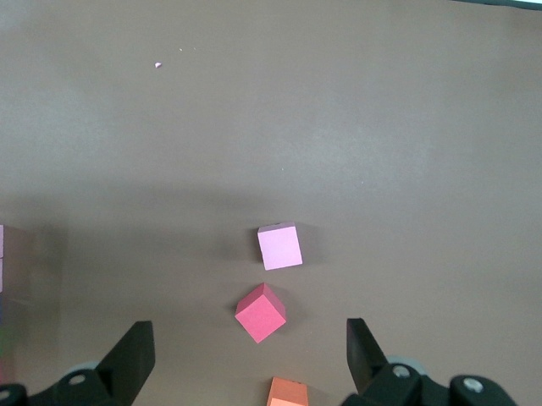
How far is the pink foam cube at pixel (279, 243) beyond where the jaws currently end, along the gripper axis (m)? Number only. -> 0.34
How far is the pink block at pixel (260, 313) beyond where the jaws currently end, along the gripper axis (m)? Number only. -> 0.34
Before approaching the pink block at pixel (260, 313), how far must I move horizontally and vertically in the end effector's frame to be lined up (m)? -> 0.01 to the left, then 0.15 down
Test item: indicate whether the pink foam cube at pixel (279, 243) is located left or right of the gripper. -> right
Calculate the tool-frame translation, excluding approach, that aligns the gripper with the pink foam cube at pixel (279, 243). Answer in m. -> 0.02 to the right, then 0.04 down
